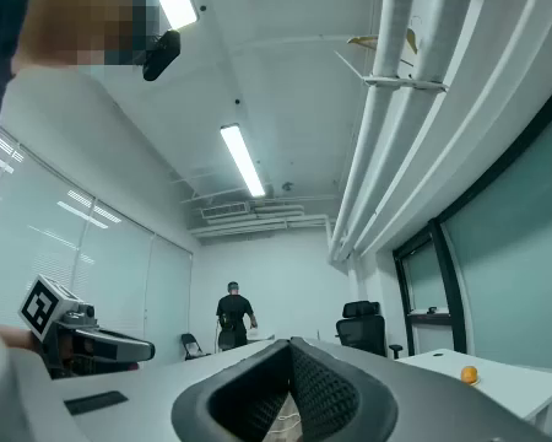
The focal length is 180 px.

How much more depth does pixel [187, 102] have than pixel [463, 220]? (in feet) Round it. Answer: 3 ft
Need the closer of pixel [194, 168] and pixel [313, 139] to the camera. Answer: Pixel [313, 139]
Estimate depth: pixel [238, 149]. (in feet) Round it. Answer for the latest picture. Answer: 7 ft
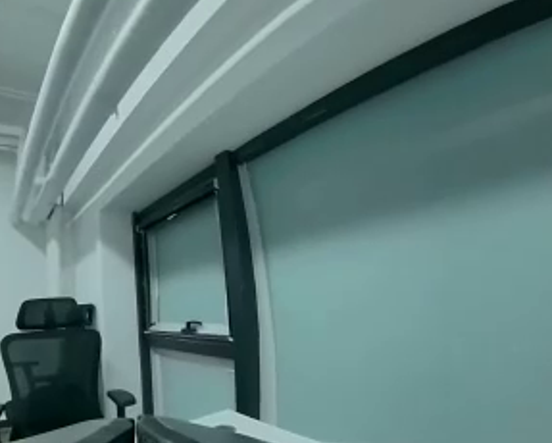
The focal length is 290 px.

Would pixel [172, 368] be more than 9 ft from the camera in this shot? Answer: Nope
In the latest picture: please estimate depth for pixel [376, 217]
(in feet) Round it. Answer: 4 ft
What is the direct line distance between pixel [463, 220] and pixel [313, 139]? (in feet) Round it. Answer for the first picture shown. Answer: 7 ft
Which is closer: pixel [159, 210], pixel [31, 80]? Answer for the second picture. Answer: Pixel [159, 210]
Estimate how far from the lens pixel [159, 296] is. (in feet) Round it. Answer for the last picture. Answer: 6 ft
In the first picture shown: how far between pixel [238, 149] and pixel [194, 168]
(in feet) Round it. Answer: 5 ft
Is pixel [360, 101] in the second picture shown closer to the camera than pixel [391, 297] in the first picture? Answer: Yep
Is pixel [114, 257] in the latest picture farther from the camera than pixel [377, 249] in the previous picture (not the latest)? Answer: Nope
